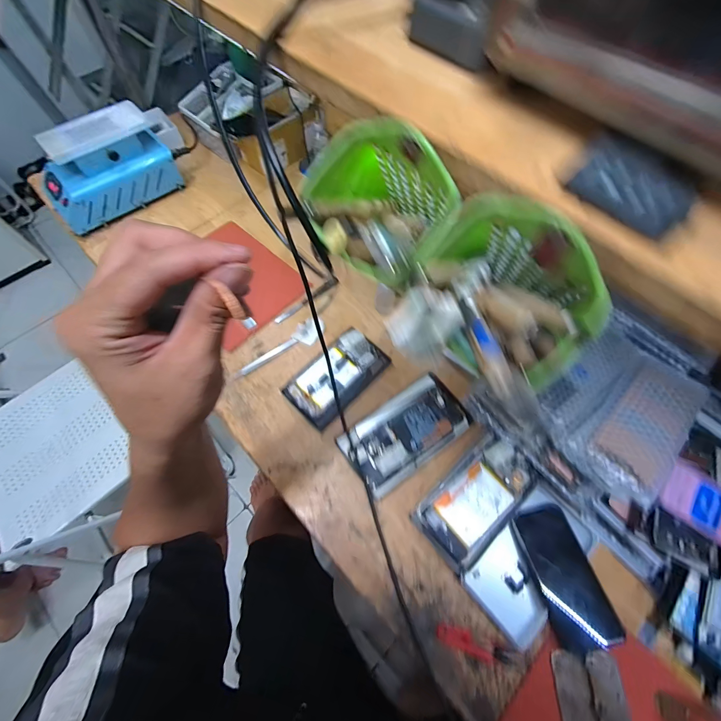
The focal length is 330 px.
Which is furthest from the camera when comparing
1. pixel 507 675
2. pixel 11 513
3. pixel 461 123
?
pixel 11 513

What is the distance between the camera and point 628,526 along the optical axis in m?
0.408

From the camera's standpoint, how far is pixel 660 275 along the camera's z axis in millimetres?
166

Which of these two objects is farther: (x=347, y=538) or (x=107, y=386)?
(x=347, y=538)

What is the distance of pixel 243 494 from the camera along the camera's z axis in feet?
3.576

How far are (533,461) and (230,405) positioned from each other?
18.15 inches

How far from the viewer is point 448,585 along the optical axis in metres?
0.432

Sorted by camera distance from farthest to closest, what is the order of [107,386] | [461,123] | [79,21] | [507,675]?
[79,21] → [507,675] → [461,123] → [107,386]

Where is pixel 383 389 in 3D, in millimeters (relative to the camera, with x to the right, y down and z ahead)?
(39, 48, 552)

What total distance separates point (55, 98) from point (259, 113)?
0.808 m

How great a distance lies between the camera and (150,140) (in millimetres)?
672

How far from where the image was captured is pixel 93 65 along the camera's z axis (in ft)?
3.569

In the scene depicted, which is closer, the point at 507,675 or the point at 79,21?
the point at 507,675

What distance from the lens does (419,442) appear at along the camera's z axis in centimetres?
50.0

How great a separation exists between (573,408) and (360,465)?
0.939ft

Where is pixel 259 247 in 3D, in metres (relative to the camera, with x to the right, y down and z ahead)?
(-0.200, -0.224, 0.655)

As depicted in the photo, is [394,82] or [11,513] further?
[11,513]

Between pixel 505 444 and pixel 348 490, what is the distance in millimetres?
235

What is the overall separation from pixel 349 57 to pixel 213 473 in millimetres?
353

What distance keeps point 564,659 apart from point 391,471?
288mm

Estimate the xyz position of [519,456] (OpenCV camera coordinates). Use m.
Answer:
(0.223, 0.135, 0.462)

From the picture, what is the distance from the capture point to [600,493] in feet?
1.387

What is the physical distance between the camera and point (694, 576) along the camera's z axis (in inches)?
15.93
